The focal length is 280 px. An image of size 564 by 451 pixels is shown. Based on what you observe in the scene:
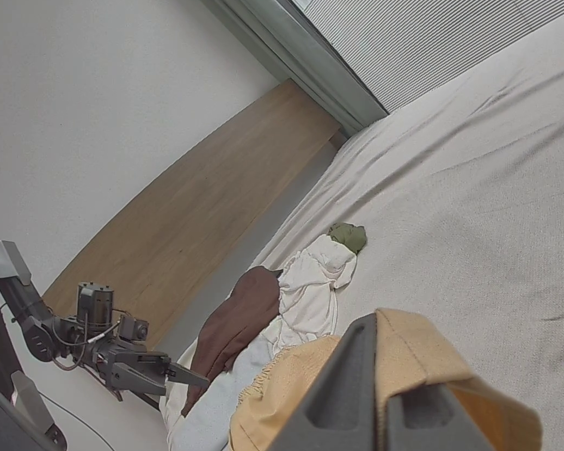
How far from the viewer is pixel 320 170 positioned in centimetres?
141.1

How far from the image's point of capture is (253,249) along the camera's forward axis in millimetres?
1201

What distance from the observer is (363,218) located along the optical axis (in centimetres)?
62.1

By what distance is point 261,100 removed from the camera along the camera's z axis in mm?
1315

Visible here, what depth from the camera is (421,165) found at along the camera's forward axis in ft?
1.827

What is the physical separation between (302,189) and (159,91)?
0.791 m

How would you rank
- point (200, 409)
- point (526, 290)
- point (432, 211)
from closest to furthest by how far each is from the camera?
point (526, 290) → point (432, 211) → point (200, 409)

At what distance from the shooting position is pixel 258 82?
1.421m

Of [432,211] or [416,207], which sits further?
[416,207]

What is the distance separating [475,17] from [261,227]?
1226 mm

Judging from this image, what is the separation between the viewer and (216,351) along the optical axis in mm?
606

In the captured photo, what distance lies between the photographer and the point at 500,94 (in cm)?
45.3

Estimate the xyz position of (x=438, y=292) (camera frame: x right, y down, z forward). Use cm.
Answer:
(17.9, 8.7, 30.1)

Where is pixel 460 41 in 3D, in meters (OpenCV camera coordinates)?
(0.676, -0.736, 0.814)

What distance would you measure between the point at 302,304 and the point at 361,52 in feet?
3.956

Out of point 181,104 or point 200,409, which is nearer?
point 200,409

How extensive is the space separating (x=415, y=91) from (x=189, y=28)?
1.219 meters

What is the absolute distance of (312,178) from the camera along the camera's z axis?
1371 millimetres

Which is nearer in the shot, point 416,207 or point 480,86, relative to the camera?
point 416,207

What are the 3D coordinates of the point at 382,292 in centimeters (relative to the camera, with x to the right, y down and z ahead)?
(14.2, 10.2, 39.7)

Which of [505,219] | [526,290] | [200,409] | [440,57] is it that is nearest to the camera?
[526,290]

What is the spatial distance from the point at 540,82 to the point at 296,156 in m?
1.060

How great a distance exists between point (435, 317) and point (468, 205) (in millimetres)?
176
